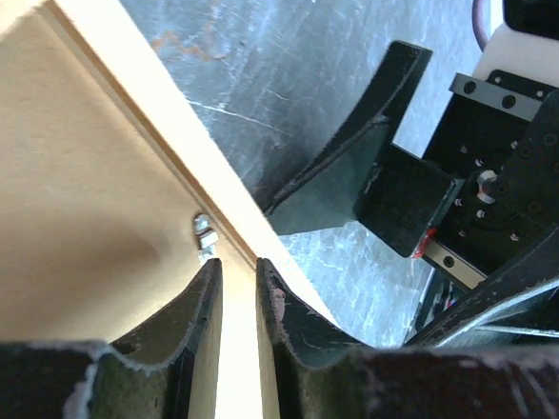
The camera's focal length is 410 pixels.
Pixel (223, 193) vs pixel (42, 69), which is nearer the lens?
pixel (42, 69)
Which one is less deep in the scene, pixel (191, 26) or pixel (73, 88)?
pixel (73, 88)
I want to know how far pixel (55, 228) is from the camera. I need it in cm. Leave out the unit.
11
